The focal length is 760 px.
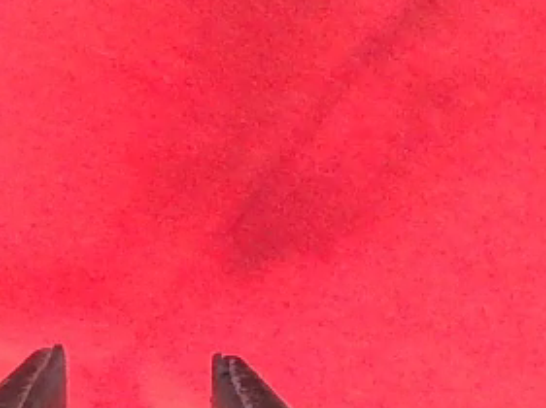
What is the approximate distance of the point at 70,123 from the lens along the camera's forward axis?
0.501 feet

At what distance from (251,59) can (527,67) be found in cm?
5.5

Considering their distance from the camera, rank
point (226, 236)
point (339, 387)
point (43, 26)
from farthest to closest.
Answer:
point (339, 387) > point (226, 236) > point (43, 26)

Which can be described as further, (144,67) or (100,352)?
(100,352)

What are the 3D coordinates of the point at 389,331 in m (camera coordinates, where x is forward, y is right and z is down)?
(0.184, 0.027, 0.030)

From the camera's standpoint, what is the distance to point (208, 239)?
0.550ft

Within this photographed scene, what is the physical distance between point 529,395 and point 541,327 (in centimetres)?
2.0

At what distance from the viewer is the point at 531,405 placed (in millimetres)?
199

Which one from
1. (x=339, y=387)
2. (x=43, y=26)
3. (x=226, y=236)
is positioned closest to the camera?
(x=43, y=26)

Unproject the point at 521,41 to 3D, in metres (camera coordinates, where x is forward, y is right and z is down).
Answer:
(0.161, 0.047, -0.031)

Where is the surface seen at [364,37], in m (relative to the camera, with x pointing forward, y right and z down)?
(0.155, 0.017, -0.032)

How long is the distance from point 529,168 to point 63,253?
10.2 centimetres

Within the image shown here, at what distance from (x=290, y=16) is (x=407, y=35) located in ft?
0.08

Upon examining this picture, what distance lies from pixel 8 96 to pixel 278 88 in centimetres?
5.4

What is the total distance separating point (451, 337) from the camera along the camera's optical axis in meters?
0.19

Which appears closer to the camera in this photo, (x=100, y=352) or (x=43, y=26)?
(x=43, y=26)

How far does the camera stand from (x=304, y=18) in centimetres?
15.2

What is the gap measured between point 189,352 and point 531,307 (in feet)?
0.26

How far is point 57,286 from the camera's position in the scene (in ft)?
0.55

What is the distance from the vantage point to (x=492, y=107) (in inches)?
6.51

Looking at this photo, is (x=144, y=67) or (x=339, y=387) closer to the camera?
(x=144, y=67)

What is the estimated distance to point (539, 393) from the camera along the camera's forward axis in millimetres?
198

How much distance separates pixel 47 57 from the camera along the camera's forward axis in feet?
0.48
